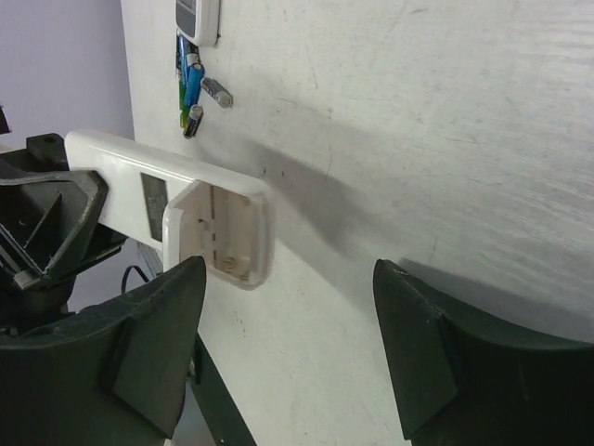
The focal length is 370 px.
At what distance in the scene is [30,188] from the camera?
22.0cm

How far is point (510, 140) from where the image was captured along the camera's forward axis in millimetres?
105

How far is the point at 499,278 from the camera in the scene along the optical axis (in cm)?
11.4

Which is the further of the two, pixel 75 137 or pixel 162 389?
pixel 75 137

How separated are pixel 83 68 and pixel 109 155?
54.8cm

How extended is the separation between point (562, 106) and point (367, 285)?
10.4cm

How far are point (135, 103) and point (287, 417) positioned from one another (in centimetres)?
52.2

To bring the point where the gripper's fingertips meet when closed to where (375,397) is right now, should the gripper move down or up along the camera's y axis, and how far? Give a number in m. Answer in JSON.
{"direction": "down", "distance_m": 0.067}

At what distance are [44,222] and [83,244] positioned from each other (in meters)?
0.03

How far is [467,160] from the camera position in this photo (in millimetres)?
117

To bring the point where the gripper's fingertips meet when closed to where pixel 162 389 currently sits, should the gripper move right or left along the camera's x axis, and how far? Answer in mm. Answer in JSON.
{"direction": "left", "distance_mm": 34}

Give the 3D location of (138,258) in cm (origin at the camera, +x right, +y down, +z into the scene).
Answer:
(-33.8, 8.0, 78.7)

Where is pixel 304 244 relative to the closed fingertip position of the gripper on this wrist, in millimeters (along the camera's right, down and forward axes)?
(9, -6, 61)

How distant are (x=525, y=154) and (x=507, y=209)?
0.66 inches

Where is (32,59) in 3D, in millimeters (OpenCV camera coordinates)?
(-414, -256, 569)

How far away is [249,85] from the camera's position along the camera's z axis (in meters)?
0.24

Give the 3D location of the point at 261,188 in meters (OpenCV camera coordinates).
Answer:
(-0.014, -0.014, 0.151)

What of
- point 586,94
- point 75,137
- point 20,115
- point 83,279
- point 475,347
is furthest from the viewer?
point 83,279

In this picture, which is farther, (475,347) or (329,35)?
(329,35)

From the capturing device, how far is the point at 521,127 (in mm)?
102

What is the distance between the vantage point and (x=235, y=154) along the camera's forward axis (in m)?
0.28

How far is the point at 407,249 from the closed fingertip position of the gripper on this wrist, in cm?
4.9

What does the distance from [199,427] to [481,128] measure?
1.876ft

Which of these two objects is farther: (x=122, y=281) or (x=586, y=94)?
(x=122, y=281)

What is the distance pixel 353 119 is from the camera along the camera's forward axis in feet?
0.53

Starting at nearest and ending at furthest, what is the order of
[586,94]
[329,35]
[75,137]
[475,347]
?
1. [475,347]
2. [586,94]
3. [329,35]
4. [75,137]

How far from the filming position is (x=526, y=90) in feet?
0.33
